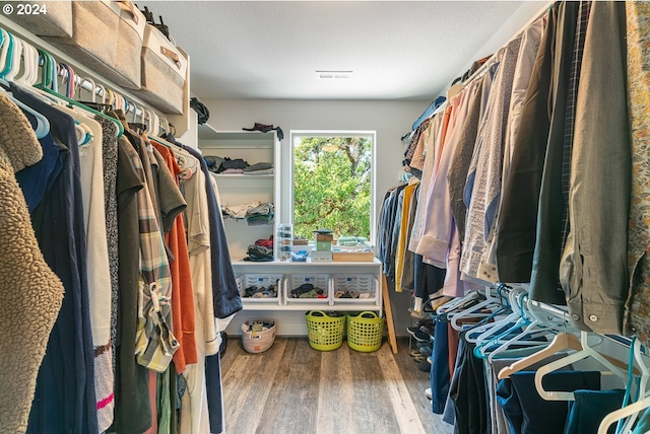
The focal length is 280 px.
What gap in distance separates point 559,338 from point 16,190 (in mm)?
1241

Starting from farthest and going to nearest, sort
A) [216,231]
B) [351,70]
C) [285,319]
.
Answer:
[285,319] → [351,70] → [216,231]

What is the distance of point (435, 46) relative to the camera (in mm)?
1793

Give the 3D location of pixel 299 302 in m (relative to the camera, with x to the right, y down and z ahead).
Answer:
(-0.23, 0.76, 2.46)

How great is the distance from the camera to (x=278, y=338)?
2.67 meters

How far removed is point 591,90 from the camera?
503 millimetres

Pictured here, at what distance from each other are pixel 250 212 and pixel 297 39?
55.6 inches

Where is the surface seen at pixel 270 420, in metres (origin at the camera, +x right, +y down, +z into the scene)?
(-0.31, 1.18, 1.60)

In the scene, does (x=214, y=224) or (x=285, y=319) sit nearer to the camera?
(x=214, y=224)

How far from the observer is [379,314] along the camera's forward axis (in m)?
2.45

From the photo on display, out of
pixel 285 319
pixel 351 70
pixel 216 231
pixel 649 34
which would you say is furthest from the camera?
pixel 285 319

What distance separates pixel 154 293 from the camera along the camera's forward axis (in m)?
0.71

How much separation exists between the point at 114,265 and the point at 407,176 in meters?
2.11

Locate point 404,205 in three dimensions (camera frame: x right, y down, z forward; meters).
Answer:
(0.49, -0.07, 1.70)

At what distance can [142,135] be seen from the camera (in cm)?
85

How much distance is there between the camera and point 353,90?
2465 millimetres

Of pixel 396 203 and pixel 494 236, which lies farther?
pixel 396 203

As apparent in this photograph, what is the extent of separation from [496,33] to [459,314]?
1.65m

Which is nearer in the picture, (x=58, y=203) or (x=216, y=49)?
(x=58, y=203)

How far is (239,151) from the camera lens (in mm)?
2750

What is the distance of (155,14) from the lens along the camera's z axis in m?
1.55

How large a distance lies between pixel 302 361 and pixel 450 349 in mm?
1309

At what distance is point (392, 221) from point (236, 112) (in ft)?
6.06
